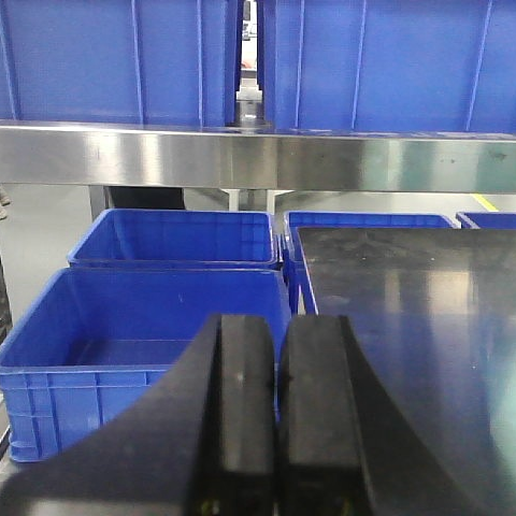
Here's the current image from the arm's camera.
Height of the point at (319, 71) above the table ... 166 mm
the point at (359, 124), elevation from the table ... 107 mm
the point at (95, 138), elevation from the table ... 100 mm
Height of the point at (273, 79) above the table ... 155 mm
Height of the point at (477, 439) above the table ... 0 mm
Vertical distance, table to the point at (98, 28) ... 204 mm
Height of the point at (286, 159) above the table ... 80 mm
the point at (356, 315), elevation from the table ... 0 mm
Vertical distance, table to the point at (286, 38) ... 199 mm
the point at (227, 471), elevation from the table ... 158 mm
